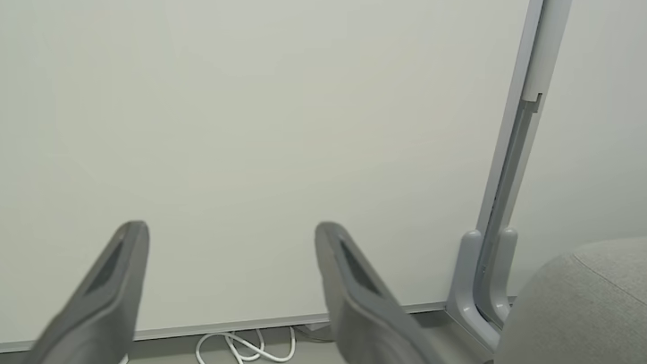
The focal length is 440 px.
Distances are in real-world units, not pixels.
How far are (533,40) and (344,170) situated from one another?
15.08 inches

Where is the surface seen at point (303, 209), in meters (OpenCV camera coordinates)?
(-0.036, 0.049, 0.762)

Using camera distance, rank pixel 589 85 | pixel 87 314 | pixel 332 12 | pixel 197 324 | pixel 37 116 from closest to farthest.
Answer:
pixel 87 314
pixel 37 116
pixel 332 12
pixel 197 324
pixel 589 85

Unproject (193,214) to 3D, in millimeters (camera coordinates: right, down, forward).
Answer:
(-214, 53, 697)

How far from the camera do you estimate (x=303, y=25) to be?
660mm

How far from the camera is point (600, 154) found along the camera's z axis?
932 millimetres

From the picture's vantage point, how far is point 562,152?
903 mm

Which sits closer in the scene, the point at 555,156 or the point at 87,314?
the point at 87,314

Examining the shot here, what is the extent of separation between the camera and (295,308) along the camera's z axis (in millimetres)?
828

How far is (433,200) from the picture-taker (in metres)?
0.846

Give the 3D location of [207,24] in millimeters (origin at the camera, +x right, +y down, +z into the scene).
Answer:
(-164, -224, 611)

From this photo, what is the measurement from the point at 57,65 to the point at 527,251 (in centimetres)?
93.5

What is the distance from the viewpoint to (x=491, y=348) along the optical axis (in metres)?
0.854

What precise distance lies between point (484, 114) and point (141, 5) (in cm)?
58.9

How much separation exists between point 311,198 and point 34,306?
20.05 inches

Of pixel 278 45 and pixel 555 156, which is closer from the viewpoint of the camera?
pixel 278 45

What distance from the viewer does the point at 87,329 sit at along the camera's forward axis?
2.71 inches

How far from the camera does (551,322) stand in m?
0.608

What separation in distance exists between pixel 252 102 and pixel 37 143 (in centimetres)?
32.7

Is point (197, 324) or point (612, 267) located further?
point (197, 324)

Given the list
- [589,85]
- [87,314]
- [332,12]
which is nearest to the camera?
[87,314]

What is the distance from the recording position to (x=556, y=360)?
59.2 cm

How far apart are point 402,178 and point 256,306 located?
13.86 inches
